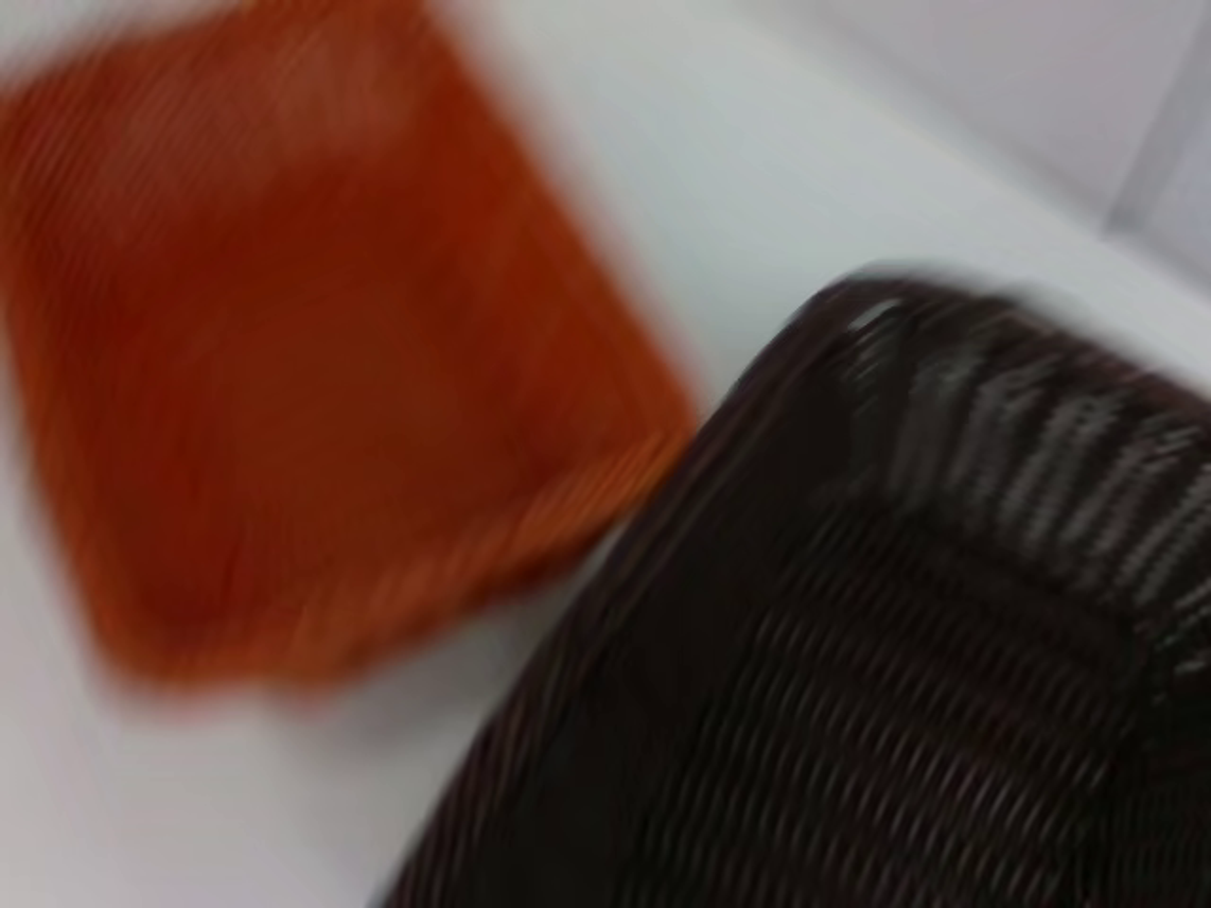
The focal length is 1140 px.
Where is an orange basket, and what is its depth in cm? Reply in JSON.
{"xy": [322, 341], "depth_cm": 49.7}
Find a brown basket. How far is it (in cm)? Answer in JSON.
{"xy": [892, 642], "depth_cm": 40.9}
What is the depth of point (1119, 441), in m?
0.375
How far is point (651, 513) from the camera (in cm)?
33.9
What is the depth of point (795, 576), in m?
0.425
